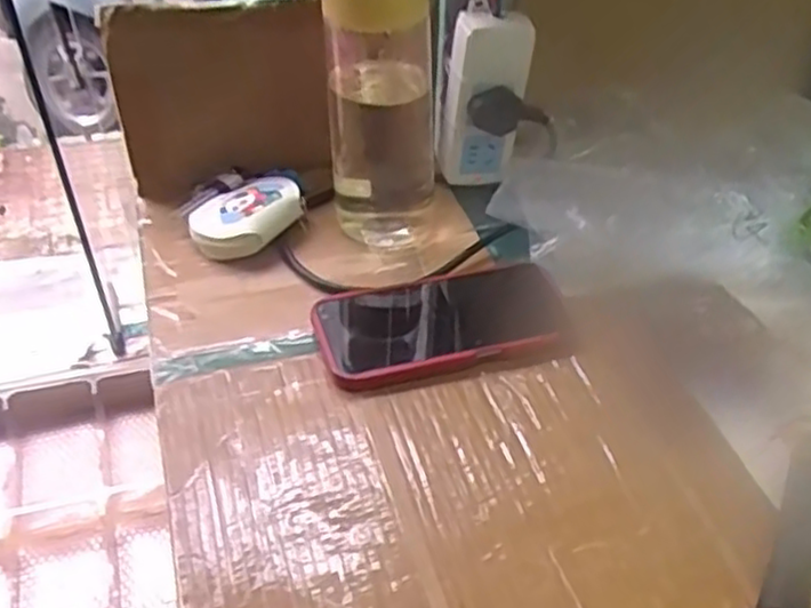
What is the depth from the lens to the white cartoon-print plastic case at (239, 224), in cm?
57.6
